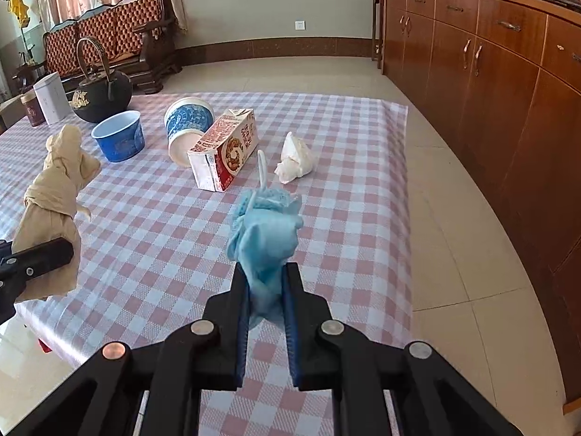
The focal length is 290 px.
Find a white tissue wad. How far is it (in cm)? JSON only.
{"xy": [298, 162], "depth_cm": 30.2}
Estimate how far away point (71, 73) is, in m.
2.02
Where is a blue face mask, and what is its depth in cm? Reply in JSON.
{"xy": [266, 223], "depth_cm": 10.7}
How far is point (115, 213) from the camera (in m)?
0.31
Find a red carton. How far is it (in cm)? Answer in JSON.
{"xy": [227, 145], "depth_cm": 31.1}
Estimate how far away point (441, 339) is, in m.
0.54
